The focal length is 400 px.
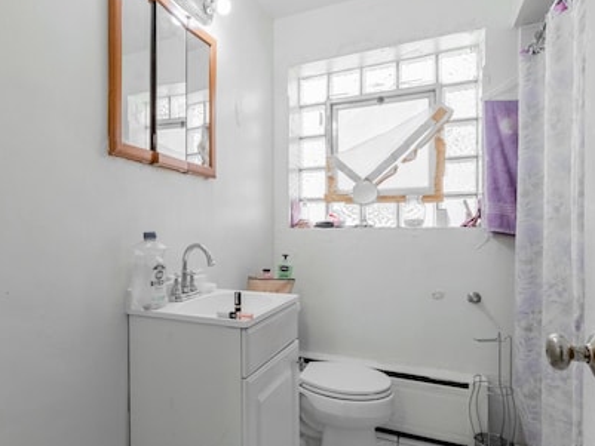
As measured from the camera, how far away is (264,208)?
2506 mm

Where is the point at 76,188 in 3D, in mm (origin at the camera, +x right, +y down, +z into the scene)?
(-668, -103, 1116)

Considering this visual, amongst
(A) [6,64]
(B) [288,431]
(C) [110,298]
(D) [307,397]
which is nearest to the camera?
(A) [6,64]

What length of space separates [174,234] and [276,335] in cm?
57

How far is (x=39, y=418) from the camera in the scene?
98cm

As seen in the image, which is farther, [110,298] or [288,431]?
[288,431]

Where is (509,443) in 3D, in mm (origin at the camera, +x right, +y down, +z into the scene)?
(1004, 1077, 2129)

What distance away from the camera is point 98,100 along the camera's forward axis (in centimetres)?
120

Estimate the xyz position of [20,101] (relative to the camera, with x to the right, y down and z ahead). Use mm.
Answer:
(-726, -319, 947)

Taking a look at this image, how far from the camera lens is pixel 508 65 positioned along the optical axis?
2.30 meters

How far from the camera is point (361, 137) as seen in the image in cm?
271

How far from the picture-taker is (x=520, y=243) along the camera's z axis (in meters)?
2.06

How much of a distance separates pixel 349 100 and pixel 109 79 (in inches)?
70.6

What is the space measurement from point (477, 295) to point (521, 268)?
31cm

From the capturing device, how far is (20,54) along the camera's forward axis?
947 millimetres

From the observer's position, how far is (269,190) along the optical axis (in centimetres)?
258

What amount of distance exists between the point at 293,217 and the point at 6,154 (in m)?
1.91

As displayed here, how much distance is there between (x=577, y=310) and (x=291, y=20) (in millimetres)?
2219

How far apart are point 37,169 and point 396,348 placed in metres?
2.08

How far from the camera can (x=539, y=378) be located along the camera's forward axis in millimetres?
1939

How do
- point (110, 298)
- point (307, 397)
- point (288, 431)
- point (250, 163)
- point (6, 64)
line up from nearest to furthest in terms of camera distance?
point (6, 64) → point (110, 298) → point (288, 431) → point (307, 397) → point (250, 163)

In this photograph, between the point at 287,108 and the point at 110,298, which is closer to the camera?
the point at 110,298

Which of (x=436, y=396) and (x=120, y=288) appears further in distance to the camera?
(x=436, y=396)
